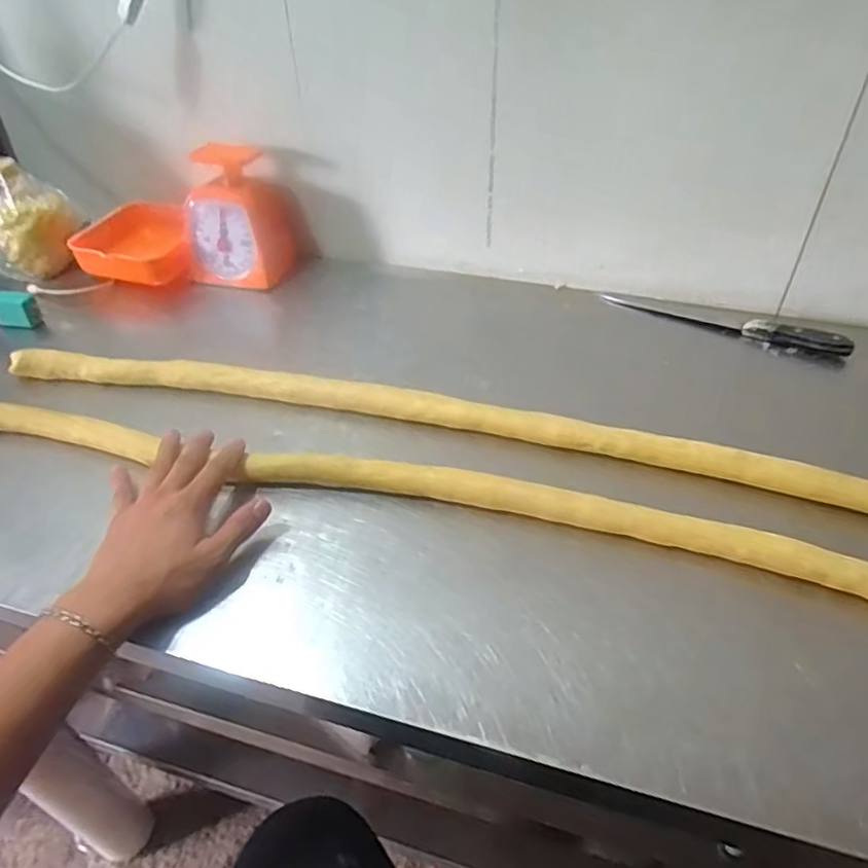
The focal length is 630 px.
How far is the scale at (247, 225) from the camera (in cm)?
84.4
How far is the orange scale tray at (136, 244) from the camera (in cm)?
89.3
